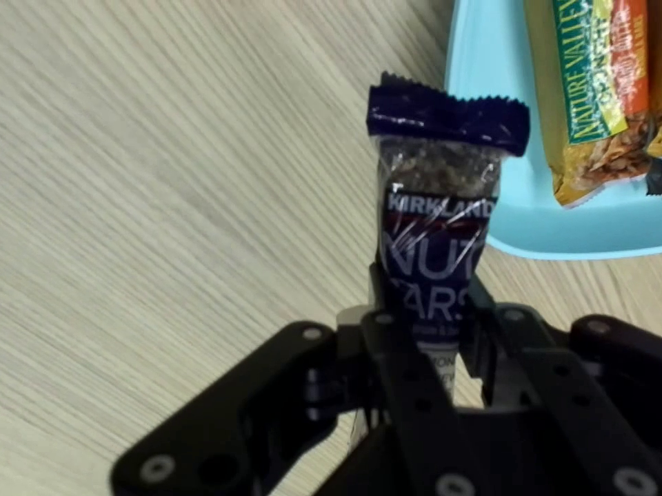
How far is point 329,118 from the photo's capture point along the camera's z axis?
0.232 meters

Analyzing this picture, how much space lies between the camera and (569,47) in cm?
20.2

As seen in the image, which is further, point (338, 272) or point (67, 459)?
point (67, 459)

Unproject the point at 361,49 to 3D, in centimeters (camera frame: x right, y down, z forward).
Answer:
(1.3, -8.7, 22.0)

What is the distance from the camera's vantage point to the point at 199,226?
0.249 meters

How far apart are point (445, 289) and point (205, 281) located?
0.510ft

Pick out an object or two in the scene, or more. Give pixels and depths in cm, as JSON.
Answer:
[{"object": "turquoise dish", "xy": [593, 244], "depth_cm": 25.5}, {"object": "Nature Valley bar", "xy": [600, 103], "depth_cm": 21.2}, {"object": "nut bar", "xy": [438, 220], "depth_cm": 14.0}]

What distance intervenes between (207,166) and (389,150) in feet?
0.404

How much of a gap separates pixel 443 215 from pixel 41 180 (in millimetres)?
187

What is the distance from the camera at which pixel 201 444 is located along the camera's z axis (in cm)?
8.5

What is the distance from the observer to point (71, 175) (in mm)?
229

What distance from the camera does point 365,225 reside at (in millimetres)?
262

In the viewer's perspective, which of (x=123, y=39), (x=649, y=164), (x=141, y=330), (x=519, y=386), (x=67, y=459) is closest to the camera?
(x=519, y=386)

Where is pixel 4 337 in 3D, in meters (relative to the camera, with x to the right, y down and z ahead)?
(-0.172, 0.047, 0.265)

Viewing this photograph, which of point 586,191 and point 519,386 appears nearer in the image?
point 519,386

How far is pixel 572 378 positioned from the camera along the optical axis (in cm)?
9.5

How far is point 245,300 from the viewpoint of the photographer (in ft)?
0.898

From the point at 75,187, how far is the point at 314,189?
0.111 metres
